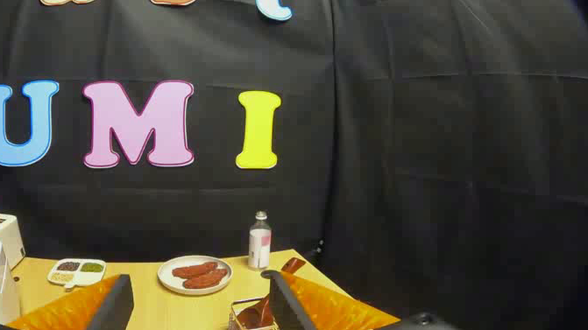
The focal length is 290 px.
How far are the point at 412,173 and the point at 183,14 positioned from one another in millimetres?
1074

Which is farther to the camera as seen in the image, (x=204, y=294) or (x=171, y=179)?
(x=171, y=179)

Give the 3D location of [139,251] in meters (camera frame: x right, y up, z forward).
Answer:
(-0.504, -0.351, 0.814)

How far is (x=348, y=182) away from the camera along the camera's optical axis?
1.213 metres

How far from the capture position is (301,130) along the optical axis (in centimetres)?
116.0

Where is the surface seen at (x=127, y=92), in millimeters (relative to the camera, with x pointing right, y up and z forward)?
(-524, 272, 760)

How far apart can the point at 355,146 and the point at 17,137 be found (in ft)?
4.200

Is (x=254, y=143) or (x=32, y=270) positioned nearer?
(x=32, y=270)

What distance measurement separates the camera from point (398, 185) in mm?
1028

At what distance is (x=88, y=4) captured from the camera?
0.644 metres

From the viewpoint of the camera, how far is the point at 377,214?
1.092 metres

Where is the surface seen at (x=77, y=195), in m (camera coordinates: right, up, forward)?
(-0.670, -0.123, 0.688)

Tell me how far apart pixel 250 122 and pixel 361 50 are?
2.095 feet

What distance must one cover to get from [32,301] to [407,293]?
3.889 feet

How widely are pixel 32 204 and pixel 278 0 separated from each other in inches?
54.39

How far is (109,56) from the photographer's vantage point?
28.18 inches

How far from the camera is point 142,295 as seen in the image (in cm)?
55.1

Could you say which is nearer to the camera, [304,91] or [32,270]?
[32,270]

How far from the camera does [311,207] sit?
1213 millimetres

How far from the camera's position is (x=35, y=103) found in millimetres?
579

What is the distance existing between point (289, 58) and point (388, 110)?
0.478 metres
